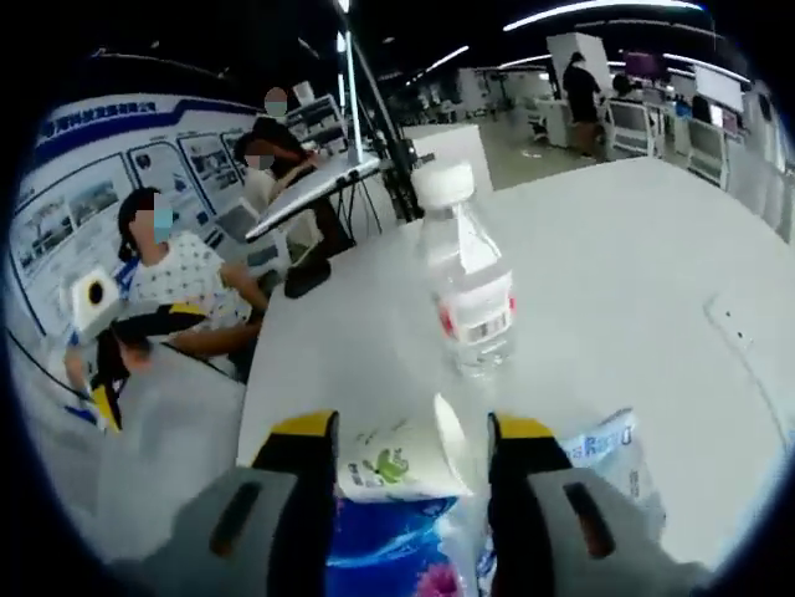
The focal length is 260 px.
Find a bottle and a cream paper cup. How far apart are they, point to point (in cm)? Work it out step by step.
Bottle: pixel (467, 273), depth ≈ 13.9 cm
Cream paper cup: pixel (410, 459), depth ≈ 12.7 cm
Offset across the image ≈ 10.9 cm
Depth offset = 13.9 − 12.7 = 1.2 cm
Total distance = √(offset across the image² + depth offset²) = √(10.9² + 1.2²) = 11.0 cm
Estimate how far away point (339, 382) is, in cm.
26.5
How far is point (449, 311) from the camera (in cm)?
15.9
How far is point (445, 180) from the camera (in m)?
0.116
